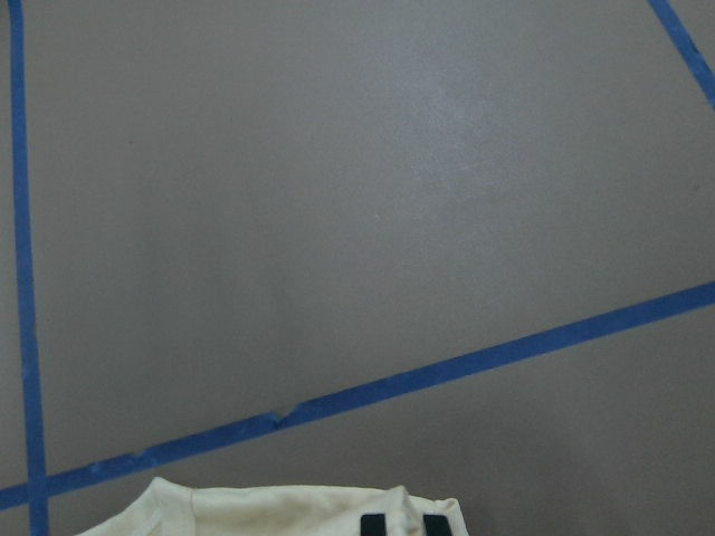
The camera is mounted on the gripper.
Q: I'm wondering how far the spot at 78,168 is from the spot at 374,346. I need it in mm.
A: 216 millimeters
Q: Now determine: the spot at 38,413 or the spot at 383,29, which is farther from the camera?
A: the spot at 383,29
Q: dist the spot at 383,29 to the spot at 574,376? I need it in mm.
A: 230 millimeters
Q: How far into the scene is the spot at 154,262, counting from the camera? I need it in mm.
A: 290 millimeters
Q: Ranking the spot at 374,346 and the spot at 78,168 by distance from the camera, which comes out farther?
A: the spot at 78,168
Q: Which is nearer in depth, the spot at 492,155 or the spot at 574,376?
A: the spot at 574,376
